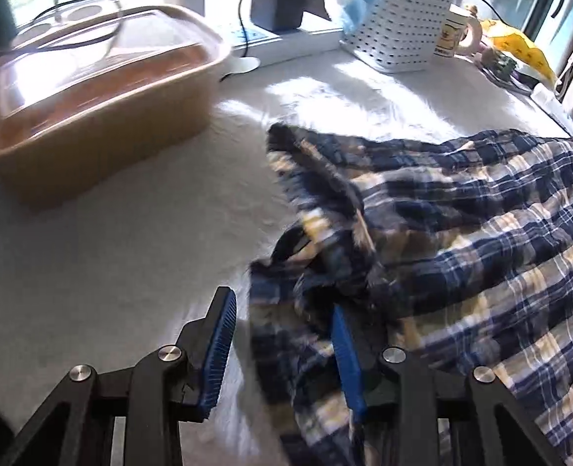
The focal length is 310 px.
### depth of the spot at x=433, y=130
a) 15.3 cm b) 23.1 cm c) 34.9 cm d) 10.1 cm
b

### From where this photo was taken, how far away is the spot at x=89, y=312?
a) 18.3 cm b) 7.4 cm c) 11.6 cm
c

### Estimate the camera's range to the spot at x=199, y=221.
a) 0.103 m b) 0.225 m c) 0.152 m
c

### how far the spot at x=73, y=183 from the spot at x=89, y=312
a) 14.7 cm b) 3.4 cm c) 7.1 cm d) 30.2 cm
c

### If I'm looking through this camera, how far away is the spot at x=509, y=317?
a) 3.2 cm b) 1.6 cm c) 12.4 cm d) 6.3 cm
c

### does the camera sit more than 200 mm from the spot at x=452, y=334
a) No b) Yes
a

